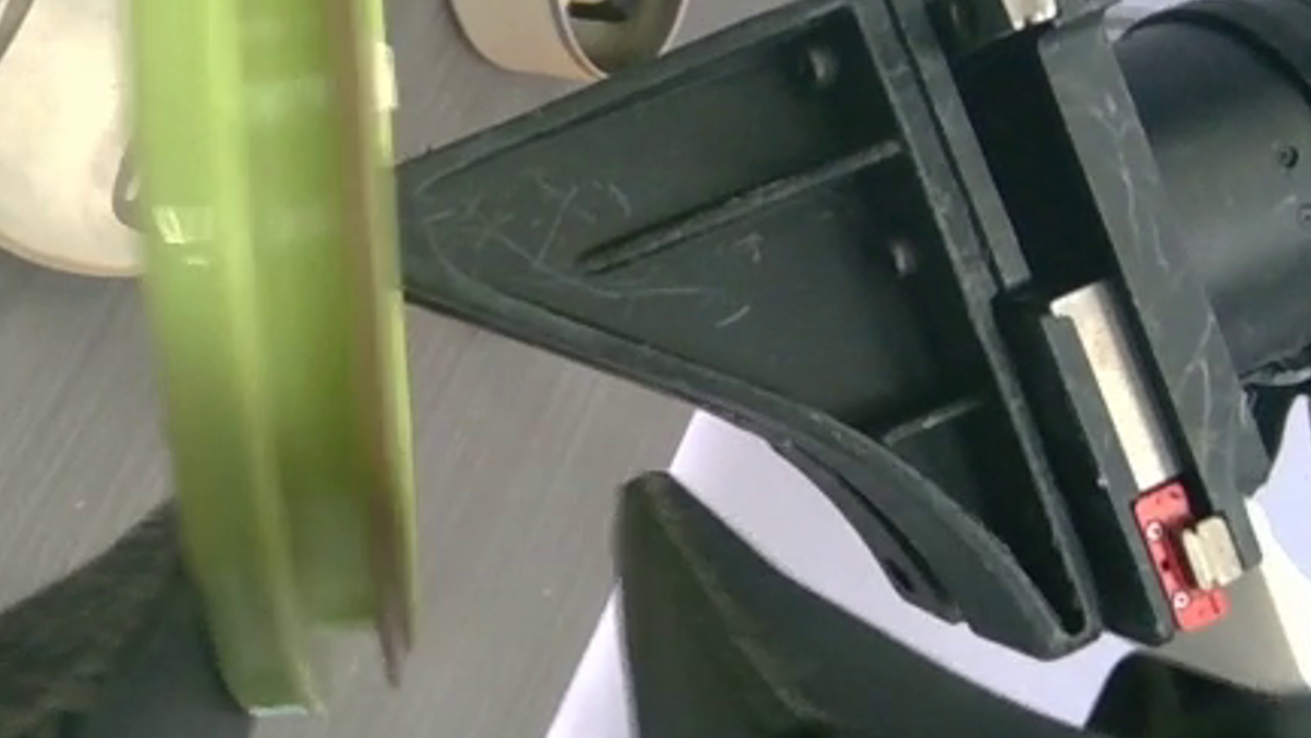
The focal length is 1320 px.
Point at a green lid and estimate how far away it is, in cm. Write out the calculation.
Pixel: (259, 126)
Endpoints: (138, 171), (390, 156)
Size in pixels = sqrt((390 - 138)**2 + (171 - 156)**2) = 252 px
Physical size ~ 1.9 cm
Distance from the camera = focal length * physical size / size in pixels = 1320 * 1.9 / 252 = 10.0 cm
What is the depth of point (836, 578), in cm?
78.3
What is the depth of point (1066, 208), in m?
0.176
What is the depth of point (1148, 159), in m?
0.173
